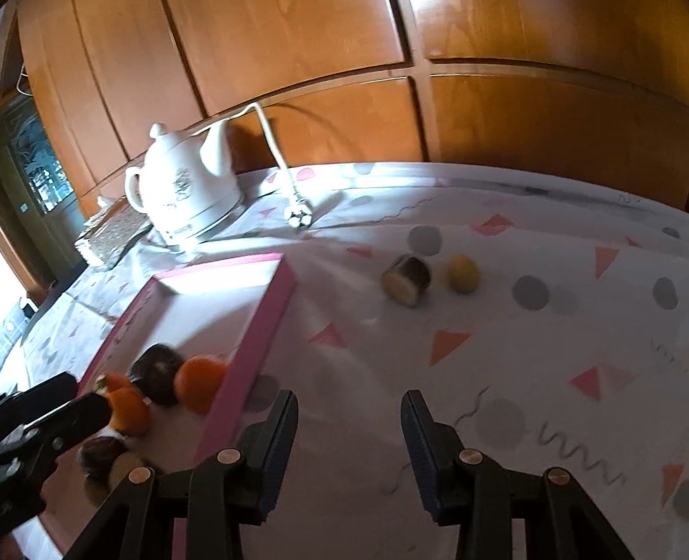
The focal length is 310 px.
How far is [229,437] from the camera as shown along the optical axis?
0.522 feet

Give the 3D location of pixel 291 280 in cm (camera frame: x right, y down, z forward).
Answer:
(-4.5, 0.0, 26.4)

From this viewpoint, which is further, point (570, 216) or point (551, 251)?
point (570, 216)

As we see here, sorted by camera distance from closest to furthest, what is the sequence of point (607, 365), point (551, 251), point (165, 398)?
point (607, 365) < point (165, 398) < point (551, 251)

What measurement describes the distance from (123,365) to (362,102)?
0.416m

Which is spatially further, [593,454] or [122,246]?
[122,246]

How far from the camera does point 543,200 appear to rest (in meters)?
0.279

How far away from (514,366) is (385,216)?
0.213m

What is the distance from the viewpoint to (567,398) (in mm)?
139

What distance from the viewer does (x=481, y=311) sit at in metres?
0.207

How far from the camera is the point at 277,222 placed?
0.385 meters

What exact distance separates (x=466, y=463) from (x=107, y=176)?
1.149 meters

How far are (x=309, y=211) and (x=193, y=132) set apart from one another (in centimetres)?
35.0

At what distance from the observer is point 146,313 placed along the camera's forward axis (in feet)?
0.971

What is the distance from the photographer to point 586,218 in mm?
243

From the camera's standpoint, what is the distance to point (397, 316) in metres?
0.221

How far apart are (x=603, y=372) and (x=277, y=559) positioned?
22.5 cm

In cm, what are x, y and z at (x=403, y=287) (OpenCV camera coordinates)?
(4.2, 0.5, 21.8)

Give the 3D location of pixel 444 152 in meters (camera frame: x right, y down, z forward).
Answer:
(0.127, -0.167, 0.361)

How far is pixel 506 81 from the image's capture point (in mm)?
261

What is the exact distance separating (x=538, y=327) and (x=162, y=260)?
47.0cm

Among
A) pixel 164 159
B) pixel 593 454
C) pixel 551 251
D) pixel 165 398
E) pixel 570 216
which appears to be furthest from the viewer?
pixel 164 159

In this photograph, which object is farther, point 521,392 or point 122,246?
point 122,246
